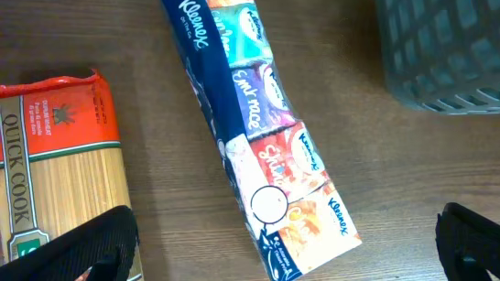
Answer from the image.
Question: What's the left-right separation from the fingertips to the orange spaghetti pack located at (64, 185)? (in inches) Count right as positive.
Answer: -6.6

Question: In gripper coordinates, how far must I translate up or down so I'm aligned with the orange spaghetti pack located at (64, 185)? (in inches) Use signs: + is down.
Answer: 2.7

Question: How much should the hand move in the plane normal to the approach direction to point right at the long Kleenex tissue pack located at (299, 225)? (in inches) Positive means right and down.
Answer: [0.2, 3.6]

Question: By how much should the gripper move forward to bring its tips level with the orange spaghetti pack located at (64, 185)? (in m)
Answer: 0.102

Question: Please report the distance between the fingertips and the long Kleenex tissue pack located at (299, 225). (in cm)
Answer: 12.8

